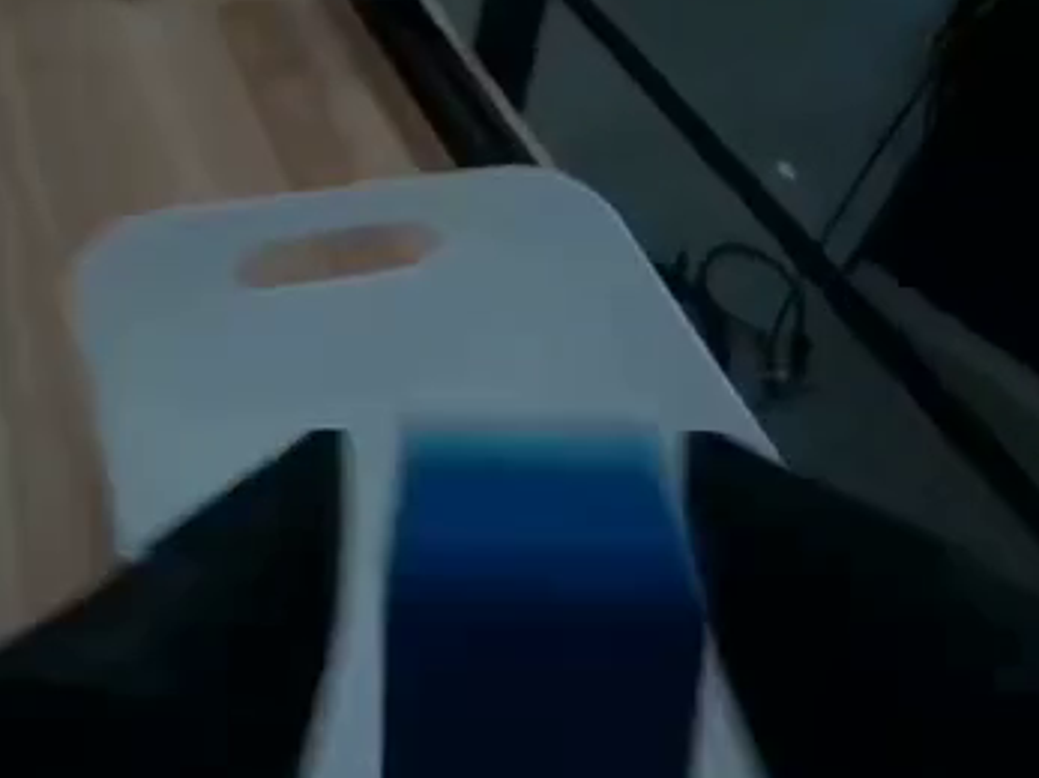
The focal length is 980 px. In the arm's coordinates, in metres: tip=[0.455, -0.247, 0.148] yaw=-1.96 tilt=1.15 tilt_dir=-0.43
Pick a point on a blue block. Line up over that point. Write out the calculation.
Blue block: at (543, 623)
Where the gripper would land: (522, 469)
Gap right in the picture ≈ -0.002 m
Gap up in the picture ≈ -0.024 m
Picture right, in the arm's axes = (cos(yaw), sin(yaw)) = (cos(-1.96), sin(-1.96)) = (-0.379, -0.925)
Picture up, in the arm's axes = (-sin(yaw), cos(yaw)) = (0.925, -0.379)
Move = gap right × picture right + gap up × picture up = -0.002 × (-0.379, -0.925) + (-0.024) × (0.925, -0.379) = (-0.021, 0.011) m
New position = tip + move = (0.455, -0.247) + (-0.021, 0.011) = (0.434, -0.236) m
Distance to move = √((-0.021)² + 0.011²) = 0.024 m
Lined up before the move (within 0.02 m)? 0.024 ≥ 0.02, so no
